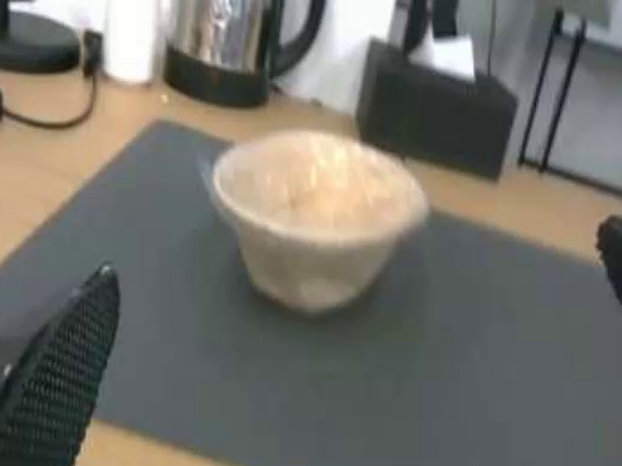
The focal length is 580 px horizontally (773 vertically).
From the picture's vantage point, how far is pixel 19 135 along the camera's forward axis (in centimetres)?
54.5

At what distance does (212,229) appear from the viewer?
1.624 feet

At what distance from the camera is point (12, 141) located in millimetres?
532

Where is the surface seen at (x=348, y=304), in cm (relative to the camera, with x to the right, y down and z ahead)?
(3.0, 4.2, 45.7)

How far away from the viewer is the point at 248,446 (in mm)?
315

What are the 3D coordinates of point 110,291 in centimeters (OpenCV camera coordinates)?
(-4.0, 0.9, 11.5)

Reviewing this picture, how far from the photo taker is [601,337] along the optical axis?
0.526 metres

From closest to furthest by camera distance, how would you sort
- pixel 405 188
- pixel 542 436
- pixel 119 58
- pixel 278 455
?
pixel 278 455
pixel 542 436
pixel 405 188
pixel 119 58

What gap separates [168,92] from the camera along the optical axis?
2.463 feet

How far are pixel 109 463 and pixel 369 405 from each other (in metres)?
0.160

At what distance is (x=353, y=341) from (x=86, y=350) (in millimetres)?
324

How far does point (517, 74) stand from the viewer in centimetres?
286.2

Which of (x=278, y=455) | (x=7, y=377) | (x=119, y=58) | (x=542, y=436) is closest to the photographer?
(x=7, y=377)

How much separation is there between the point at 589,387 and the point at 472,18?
8.552 feet

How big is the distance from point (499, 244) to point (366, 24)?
0.351 metres

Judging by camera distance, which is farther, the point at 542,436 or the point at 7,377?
the point at 542,436

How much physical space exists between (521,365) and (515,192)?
1.221 ft

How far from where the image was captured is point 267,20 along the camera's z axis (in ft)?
2.491

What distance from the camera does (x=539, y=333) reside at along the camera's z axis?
500 mm

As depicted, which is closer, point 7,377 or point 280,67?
point 7,377

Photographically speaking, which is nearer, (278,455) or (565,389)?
(278,455)

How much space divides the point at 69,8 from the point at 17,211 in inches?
21.16

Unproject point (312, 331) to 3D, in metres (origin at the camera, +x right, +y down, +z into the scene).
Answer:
(0.002, 0.053, 0.415)
